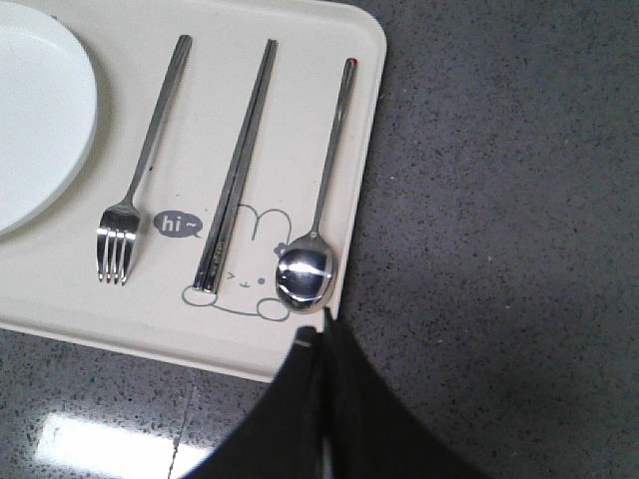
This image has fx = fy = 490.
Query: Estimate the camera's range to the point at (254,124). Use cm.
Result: Depth: 34.4 cm.
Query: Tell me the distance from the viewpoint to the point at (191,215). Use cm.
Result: Around 32.5 cm.
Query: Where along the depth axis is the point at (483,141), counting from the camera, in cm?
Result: Around 34.0 cm.
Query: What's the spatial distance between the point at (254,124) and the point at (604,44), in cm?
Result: My estimate is 26.3 cm.
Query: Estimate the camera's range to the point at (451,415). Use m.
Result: It's about 0.284 m away.
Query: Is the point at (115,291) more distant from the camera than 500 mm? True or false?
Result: False
